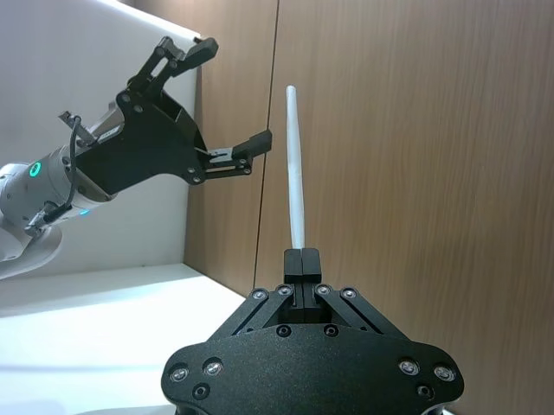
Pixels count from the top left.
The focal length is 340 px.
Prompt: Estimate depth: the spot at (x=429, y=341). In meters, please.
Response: Approximately 0.474 meters.

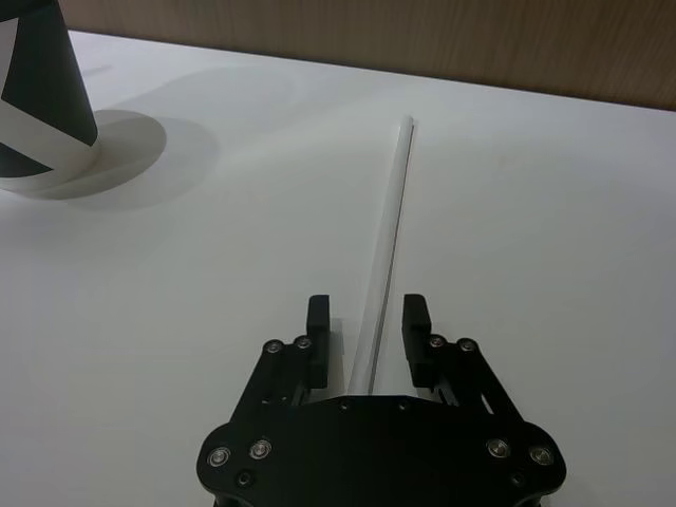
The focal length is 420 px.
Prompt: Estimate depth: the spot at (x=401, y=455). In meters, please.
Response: Approximately 0.102 meters.

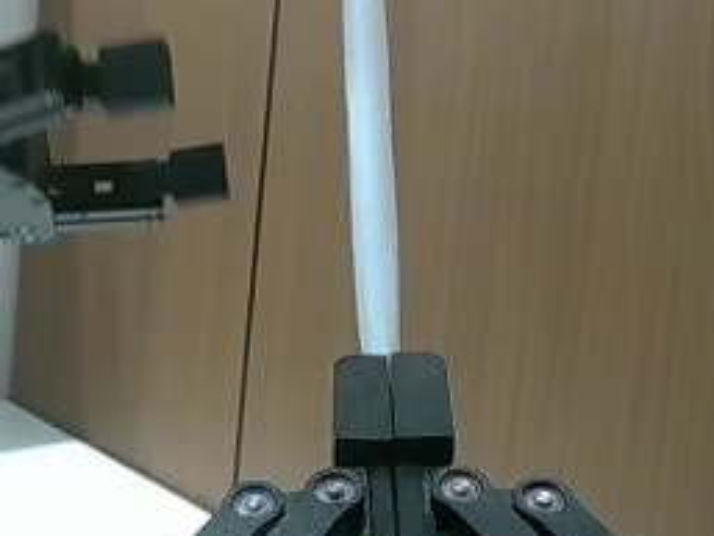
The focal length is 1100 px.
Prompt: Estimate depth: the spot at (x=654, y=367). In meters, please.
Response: Approximately 0.538 meters.

